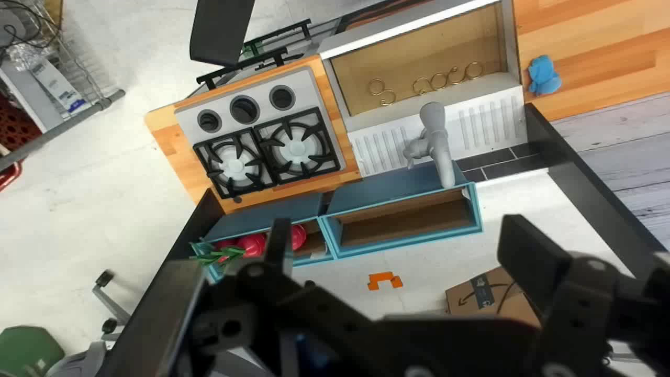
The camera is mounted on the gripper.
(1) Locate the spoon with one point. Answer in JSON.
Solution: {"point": null}
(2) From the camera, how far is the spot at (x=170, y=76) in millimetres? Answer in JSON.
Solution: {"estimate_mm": 1516}
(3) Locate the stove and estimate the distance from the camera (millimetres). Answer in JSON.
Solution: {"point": [295, 149], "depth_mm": 799}
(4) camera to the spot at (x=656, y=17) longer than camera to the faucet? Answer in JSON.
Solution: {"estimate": true}
